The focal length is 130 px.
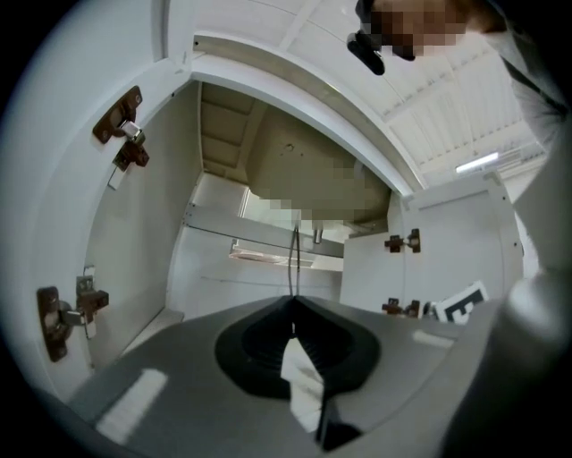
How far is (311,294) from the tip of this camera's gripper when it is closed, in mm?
577

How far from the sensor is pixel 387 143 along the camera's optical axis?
260 mm

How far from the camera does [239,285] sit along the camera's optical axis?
1.587 feet

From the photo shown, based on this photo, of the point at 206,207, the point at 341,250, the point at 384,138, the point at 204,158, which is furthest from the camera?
the point at 341,250

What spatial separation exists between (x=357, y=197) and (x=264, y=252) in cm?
46.0

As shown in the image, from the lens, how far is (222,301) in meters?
0.45

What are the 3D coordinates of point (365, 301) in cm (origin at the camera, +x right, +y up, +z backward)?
(23.8, -22.3, -35.1)

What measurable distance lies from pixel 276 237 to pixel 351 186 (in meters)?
0.34

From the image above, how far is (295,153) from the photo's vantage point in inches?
9.75

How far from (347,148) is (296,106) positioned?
0.12 m

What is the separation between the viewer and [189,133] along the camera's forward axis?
8.86 inches

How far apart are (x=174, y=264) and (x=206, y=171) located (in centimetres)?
36.8

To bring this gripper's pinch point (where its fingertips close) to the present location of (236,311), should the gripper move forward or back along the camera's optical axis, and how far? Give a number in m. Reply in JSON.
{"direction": "back", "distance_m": 0.041}

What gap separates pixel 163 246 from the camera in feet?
0.91

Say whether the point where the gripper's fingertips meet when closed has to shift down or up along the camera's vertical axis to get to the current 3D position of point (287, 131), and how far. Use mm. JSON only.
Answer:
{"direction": "up", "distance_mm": 231}

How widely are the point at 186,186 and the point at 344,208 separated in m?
0.50

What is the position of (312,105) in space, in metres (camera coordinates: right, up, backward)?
(0.042, 0.215, -0.184)

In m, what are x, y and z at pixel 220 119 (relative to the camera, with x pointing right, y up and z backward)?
(-0.160, 0.256, -0.245)

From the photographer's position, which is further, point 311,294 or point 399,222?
point 311,294

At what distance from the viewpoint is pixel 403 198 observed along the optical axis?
0.30m

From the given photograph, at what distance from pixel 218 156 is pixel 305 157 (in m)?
0.30

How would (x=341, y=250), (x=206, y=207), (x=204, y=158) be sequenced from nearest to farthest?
(x=204, y=158), (x=206, y=207), (x=341, y=250)

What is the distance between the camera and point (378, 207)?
0.38 meters

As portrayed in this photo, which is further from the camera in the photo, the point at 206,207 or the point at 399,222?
the point at 206,207

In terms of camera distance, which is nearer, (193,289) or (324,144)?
(324,144)

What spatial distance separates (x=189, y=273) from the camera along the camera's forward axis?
1.337ft

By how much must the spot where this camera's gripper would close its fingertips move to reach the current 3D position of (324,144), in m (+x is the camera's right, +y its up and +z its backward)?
(0.064, 0.219, -0.126)
